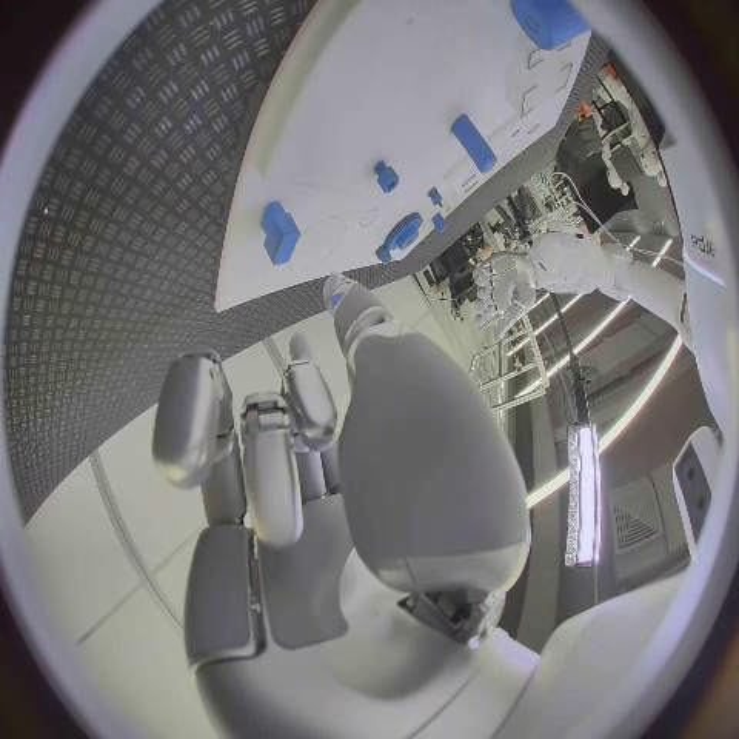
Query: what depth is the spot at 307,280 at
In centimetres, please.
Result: 24.6cm
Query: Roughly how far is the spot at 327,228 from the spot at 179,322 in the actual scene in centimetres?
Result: 14.4cm
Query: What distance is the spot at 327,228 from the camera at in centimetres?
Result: 17.0cm
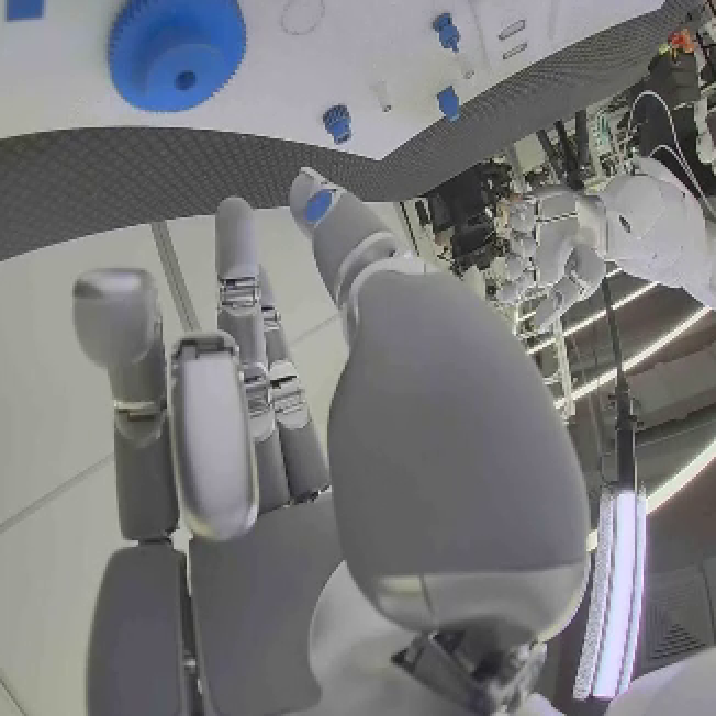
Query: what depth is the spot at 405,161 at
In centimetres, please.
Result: 43.3cm
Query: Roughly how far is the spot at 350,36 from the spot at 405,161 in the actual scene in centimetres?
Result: 32.5cm
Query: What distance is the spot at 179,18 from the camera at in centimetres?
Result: 6.7cm
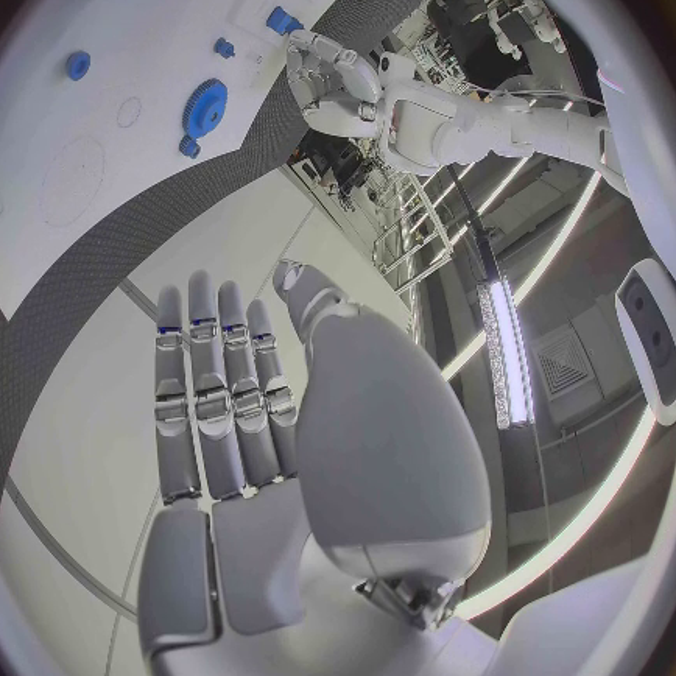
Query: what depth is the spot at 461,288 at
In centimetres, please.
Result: 264.2cm
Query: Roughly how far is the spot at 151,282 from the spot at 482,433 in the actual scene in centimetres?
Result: 284.0cm
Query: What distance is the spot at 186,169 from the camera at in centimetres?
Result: 21.9cm
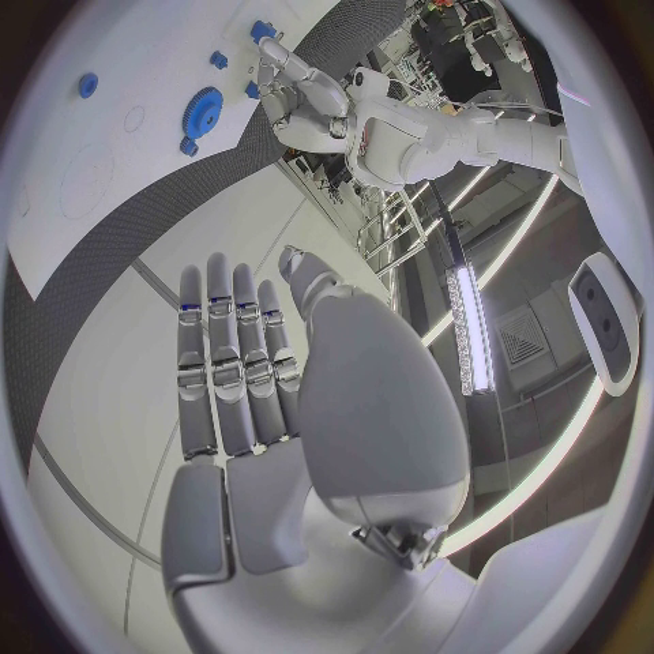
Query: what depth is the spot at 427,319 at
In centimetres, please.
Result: 243.9cm
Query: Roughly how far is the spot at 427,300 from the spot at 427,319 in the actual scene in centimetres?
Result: 26.7cm
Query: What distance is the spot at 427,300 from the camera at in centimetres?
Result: 253.8cm
